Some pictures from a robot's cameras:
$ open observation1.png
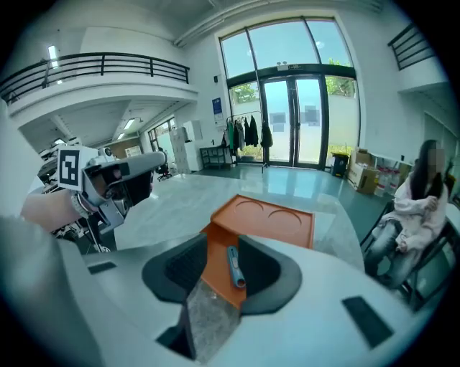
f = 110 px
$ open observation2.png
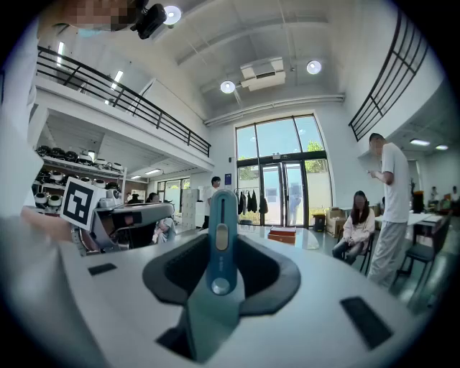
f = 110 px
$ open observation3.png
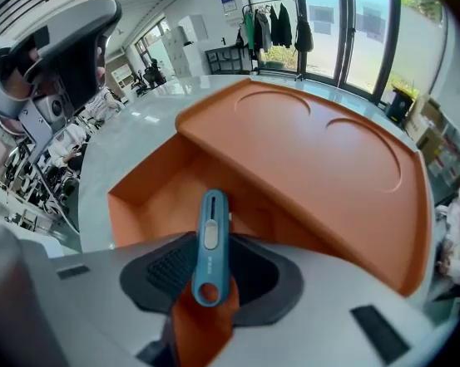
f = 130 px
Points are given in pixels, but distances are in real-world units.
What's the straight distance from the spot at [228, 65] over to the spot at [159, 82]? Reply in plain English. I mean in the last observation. Approximately 2.40 m.
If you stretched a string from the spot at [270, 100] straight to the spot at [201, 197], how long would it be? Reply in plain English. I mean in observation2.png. About 4.81 m apart.
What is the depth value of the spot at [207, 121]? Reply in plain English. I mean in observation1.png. I'd estimate 3.05 m.
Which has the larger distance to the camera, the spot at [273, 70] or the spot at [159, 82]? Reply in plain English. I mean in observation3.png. I'd go with the spot at [159, 82].
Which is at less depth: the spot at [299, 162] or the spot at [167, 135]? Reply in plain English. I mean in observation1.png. The spot at [299, 162].
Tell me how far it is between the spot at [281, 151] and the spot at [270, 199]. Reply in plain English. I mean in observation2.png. Estimated: 1.76 m.
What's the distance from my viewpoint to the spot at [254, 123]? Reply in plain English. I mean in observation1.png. Looks like 2.36 m.
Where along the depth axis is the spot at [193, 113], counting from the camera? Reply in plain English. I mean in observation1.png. About 3.16 m from the camera.
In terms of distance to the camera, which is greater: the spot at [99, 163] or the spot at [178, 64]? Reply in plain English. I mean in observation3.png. The spot at [178, 64], by depth.
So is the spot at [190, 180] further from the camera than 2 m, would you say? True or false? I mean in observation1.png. False.
